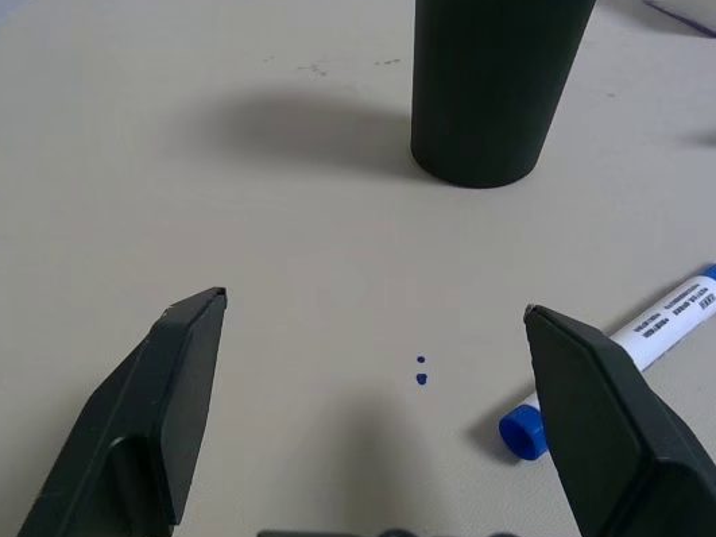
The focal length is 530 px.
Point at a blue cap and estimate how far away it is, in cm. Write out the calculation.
Pixel: (521, 428)
Edges: (512, 412), (540, 455)
Size in the image = √((540 − 512)² + (455 − 412)²) = 51 px
True size ≈ 1.3 cm
Distance from the camera = focal length × true size ÷ size in the image = 530 × 1.3 ÷ 51 = 13.5 cm
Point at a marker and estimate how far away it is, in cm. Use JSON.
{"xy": [658, 329], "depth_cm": 17.0}
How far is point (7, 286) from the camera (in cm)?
21.4
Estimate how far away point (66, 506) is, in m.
0.066
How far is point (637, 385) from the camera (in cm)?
9.0
